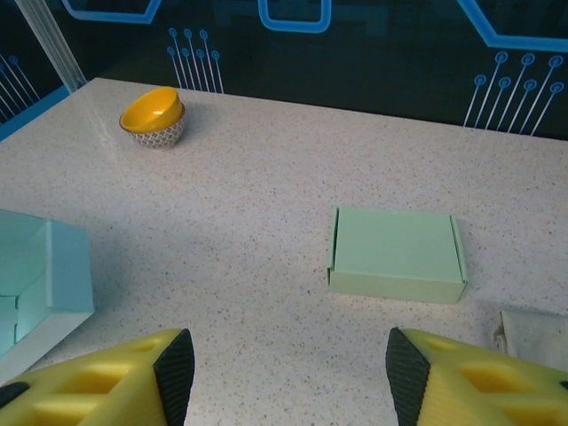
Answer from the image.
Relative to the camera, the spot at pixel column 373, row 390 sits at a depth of 34.6 centimeters.
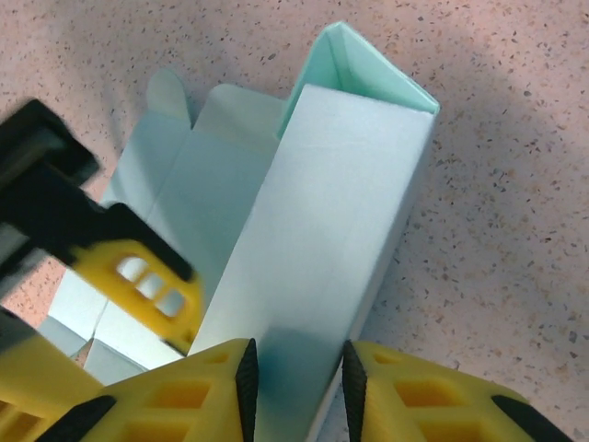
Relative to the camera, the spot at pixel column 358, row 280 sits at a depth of 9.6 centimeters.
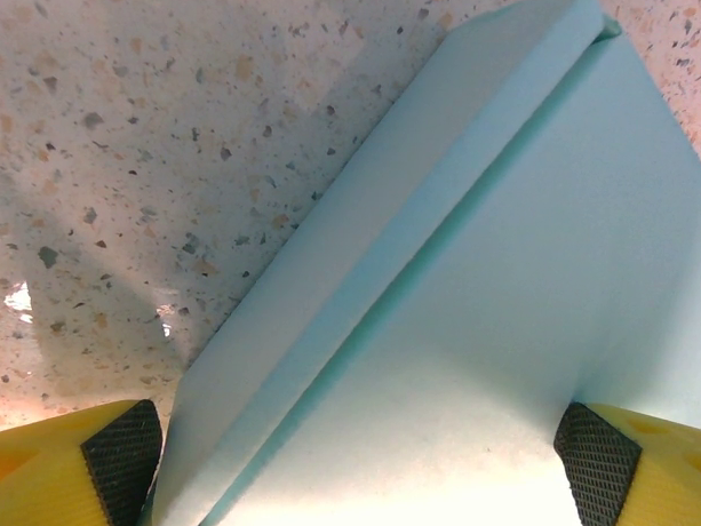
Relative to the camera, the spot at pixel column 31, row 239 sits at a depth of 8.6 centimeters.
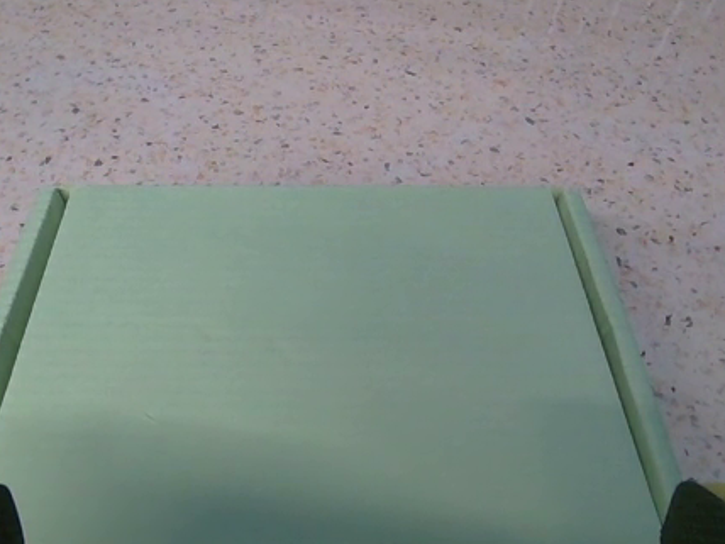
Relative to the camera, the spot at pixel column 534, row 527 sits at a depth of 13.2 centimeters.
